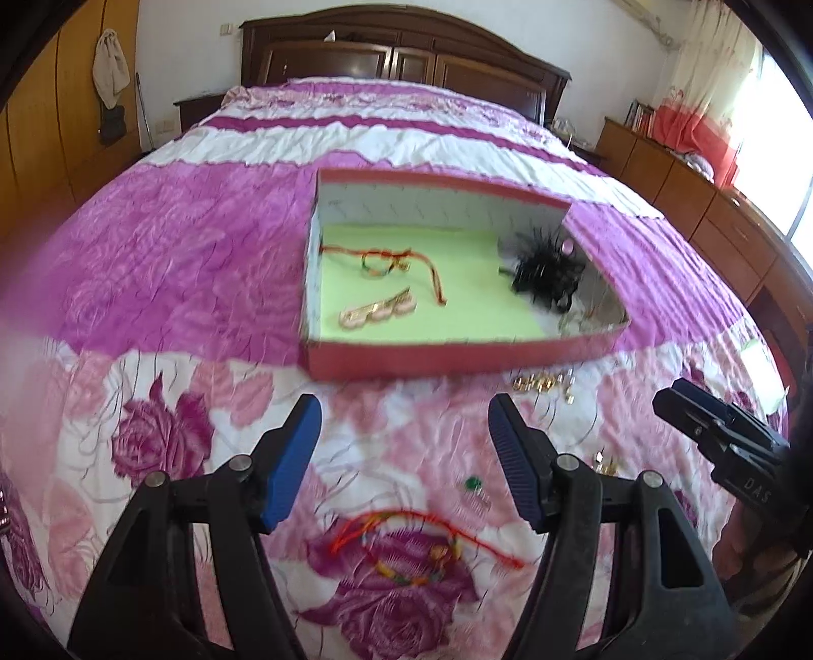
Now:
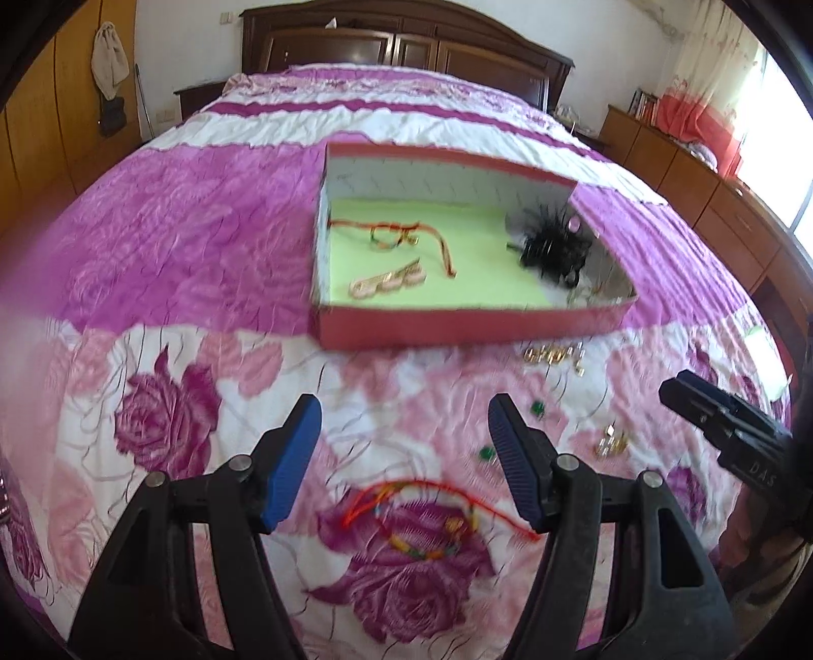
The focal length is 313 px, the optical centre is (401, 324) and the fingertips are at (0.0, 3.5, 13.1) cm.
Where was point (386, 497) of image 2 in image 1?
[373, 526]
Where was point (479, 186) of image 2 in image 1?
[472, 210]
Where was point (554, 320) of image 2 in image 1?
[543, 349]
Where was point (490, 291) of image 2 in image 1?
[480, 320]
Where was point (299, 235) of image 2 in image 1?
[291, 261]
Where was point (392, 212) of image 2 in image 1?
[383, 238]
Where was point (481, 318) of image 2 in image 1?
[470, 350]
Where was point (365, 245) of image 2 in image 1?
[356, 272]
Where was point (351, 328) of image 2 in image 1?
[340, 361]
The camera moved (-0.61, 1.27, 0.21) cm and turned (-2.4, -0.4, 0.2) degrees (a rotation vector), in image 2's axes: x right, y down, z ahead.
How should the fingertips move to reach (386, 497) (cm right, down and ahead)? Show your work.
Same point in image 1: (373, 526)
Lens distortion: too large to triangulate
Depth by eye ~ 14.6 cm
Right of the camera ~ -0.8 cm
Down from the camera ~ 9.1 cm
Offset = (right, down, depth) - fingertips = (-0.8, 9.1, 14.6) - (0.0, 3.5, 13.1) = (-0.8, 5.6, 1.5) cm
Between the fingers? no
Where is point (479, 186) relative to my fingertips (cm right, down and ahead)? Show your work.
Same point in image 1: (472, 210)
Lens distortion: small
Corrected for the turn = (472, 210) rotated by (2.4, 0.4, -0.2) degrees = (475, 194)
Disparity in y = 194 - 186 = 8 px, too small to triangulate
Depth by eye ~ 28.9 cm
Right of the camera ~ 8.0 cm
Down from the camera ~ -14.0 cm
Offset = (right, down, depth) - fingertips = (8.0, -14.0, 28.9) - (0.0, 3.5, 13.1) = (8.0, -17.5, 15.8) cm
Between the fingers? no
